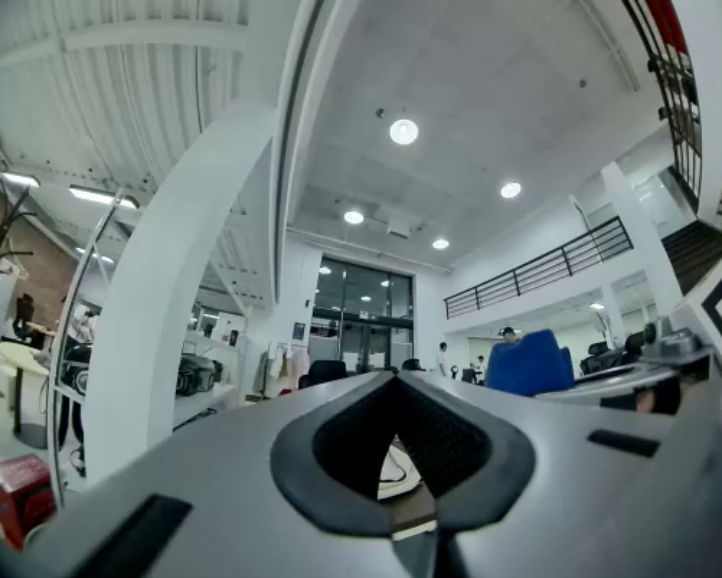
Please tell me whether the surface at x=379, y=105 or the surface at x=469, y=188 is farther from the camera. Answer in a sentence. The surface at x=469, y=188 is deeper.
Okay, the surface at x=552, y=281 versus the surface at x=564, y=332: which one's closer to the camera? Tell me briefly. The surface at x=552, y=281, by the look of it.
Give the depth of the surface at x=495, y=323 relative to the camera. I need it in feet. Tell me briefly. Maybe 18.5 feet.
Measure how far the surface at x=379, y=105 and the surface at x=552, y=281 are from each other. I need it in feet. Tell me briefly. Close to 18.6 feet.
How far off is the surface at x=395, y=294 from whoever took this picture in feet? Tell me briefly. Depth: 24.6 feet.
How far are the surface at x=564, y=332 and the surface at x=495, y=323 from each other in feet? Tell me briefly. Estimated: 7.8 feet.
Checking: how far is the surface at x=397, y=304 from my camera right now in feet? Tell me briefly. Around 24.2 feet.
